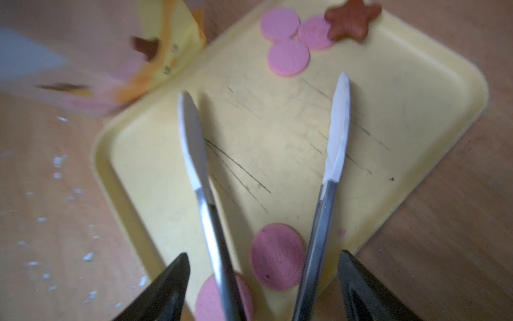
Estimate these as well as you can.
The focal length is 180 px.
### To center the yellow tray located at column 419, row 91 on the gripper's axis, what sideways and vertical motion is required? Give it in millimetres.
144 mm right / 66 mm up

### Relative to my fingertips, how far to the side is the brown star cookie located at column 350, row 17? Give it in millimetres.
88 mm right

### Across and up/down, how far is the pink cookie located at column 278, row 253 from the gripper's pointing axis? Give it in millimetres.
14 mm right / 33 mm down

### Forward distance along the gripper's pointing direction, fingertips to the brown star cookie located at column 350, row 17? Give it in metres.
0.157 m

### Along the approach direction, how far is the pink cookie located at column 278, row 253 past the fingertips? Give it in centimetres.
3.0 cm

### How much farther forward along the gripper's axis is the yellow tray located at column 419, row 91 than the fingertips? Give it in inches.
4.3 in

